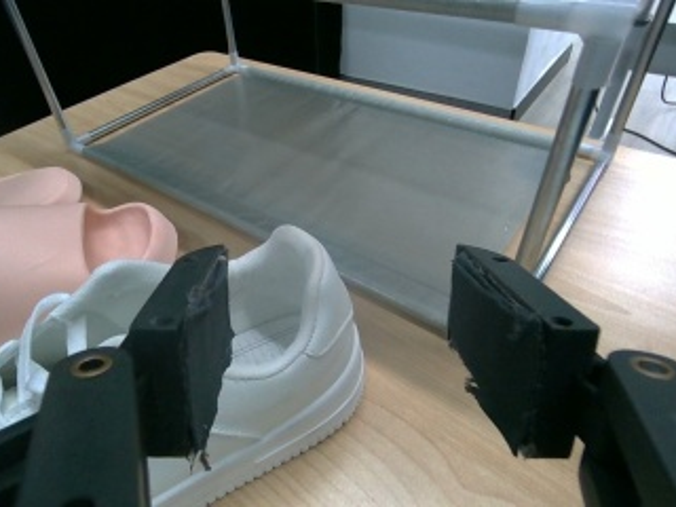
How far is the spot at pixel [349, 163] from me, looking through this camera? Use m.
0.443 metres

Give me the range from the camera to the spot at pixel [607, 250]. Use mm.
349 millimetres

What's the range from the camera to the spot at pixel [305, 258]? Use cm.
21.1 centimetres

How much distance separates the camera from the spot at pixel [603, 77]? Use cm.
16.7 centimetres

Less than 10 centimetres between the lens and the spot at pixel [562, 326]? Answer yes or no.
Yes

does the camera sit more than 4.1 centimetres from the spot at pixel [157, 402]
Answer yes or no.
Yes

